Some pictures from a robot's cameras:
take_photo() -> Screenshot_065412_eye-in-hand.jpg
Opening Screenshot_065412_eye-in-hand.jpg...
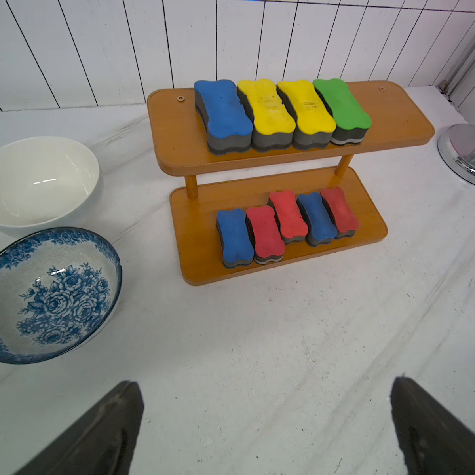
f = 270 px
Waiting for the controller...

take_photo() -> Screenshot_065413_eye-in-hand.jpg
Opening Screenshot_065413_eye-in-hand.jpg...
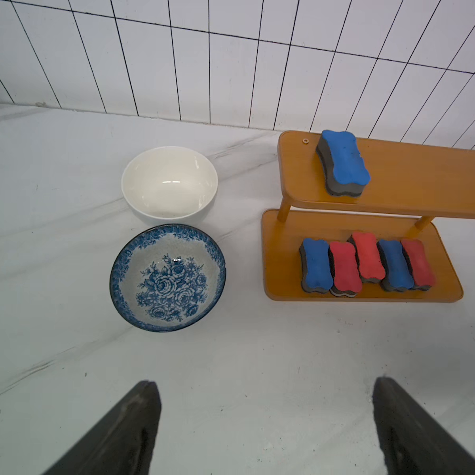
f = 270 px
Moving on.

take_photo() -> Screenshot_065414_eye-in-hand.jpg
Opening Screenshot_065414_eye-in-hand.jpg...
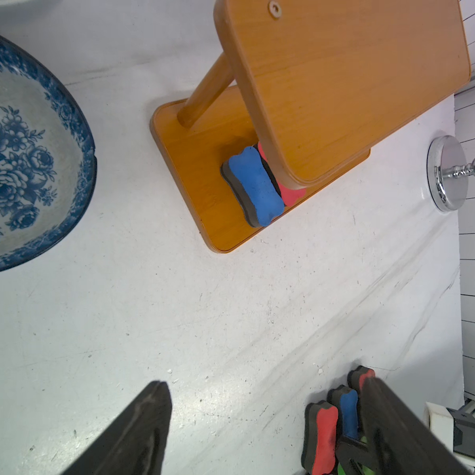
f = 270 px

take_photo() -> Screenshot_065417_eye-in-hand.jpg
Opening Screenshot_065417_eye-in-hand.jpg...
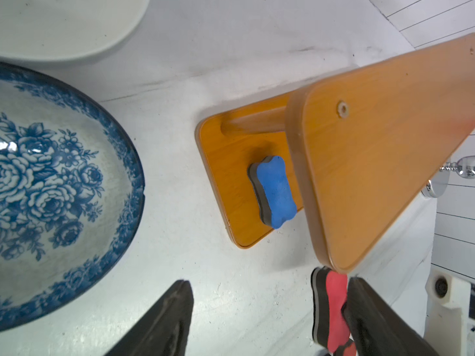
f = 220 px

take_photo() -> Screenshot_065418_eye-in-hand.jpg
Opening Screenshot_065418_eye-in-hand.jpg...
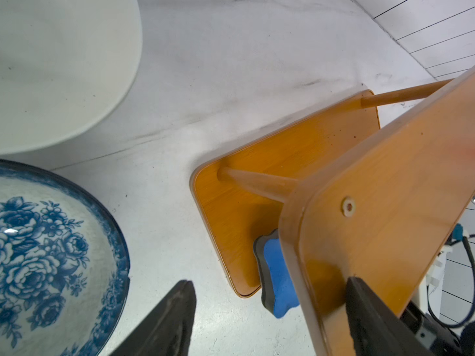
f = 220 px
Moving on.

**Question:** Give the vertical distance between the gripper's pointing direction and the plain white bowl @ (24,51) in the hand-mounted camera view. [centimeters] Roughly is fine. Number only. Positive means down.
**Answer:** -8

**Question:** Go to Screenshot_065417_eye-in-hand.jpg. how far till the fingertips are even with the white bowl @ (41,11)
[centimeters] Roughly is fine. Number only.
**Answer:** 11

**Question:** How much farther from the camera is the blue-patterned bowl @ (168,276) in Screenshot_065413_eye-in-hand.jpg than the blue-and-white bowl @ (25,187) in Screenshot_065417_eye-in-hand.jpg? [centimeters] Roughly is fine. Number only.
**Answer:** 19

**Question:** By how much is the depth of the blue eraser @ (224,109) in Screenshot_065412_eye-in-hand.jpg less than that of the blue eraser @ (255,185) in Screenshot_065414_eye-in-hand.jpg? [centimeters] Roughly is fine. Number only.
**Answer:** 3

